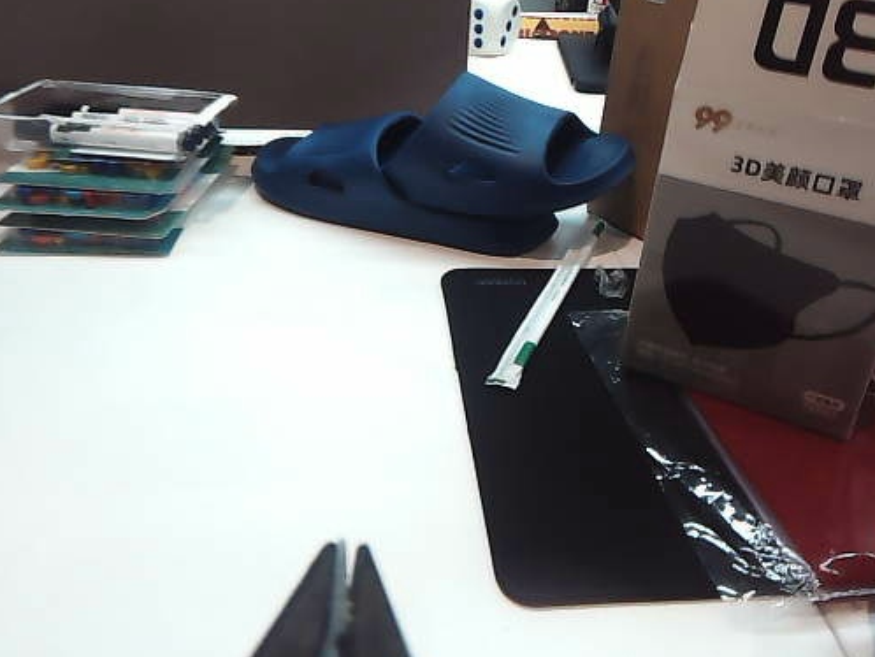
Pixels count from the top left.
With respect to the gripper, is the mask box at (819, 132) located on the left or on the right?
right

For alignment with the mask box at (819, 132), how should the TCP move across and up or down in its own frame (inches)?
right 7.3, then down 2.5

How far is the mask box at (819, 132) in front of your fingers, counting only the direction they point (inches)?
11.1

